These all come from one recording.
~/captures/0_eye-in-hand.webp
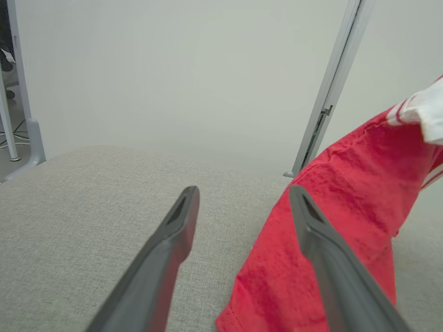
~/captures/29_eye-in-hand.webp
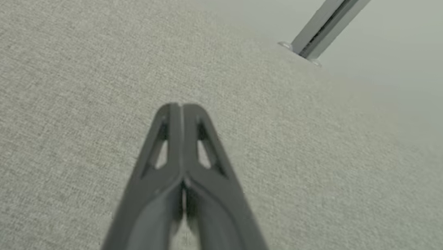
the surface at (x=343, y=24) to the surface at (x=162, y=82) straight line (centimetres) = 60.5
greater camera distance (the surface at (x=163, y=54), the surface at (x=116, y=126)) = surface at (x=163, y=54)
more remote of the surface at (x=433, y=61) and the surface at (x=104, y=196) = surface at (x=433, y=61)
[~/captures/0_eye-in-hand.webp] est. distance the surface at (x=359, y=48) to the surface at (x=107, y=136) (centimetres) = 90.4
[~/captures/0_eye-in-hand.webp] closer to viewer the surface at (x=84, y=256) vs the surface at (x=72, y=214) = surface at (x=84, y=256)
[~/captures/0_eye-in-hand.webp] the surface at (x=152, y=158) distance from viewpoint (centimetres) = 47.3
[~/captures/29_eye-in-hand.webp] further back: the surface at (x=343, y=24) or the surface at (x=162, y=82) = surface at (x=343, y=24)
